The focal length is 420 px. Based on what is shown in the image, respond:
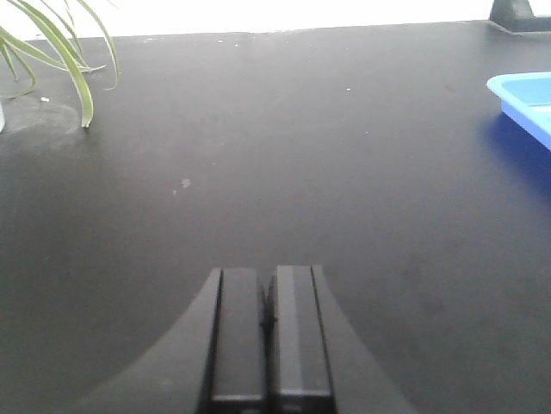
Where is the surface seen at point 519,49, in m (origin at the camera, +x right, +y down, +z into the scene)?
(0.394, -0.216, 0.664)

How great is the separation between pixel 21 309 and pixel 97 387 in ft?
0.281

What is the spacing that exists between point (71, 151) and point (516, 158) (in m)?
0.443

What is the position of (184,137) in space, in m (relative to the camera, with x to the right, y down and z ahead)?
(-0.090, -0.055, 0.463)

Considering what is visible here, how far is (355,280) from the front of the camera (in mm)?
290

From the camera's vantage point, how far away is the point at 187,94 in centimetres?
55.5

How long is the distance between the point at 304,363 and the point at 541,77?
555 mm

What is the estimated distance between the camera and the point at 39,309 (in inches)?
10.88

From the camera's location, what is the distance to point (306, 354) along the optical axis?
0.082 meters

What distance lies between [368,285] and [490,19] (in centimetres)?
71.4

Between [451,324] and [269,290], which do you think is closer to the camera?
[269,290]

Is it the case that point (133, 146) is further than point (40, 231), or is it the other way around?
point (133, 146)

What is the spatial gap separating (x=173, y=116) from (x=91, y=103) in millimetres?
101

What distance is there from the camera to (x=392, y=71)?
603 mm

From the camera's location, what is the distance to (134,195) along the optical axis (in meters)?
0.379

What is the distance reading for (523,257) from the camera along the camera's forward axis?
0.302 m

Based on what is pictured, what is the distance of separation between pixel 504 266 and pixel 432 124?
0.692ft

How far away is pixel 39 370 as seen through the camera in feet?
0.789

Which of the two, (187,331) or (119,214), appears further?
(119,214)

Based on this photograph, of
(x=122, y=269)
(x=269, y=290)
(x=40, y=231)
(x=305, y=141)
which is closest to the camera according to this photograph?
(x=269, y=290)

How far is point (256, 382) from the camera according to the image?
7.8 centimetres

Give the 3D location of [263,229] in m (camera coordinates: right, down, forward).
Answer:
(-0.003, 0.033, 0.336)

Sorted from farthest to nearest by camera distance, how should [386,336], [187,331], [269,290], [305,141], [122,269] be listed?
[305,141] → [122,269] → [386,336] → [269,290] → [187,331]
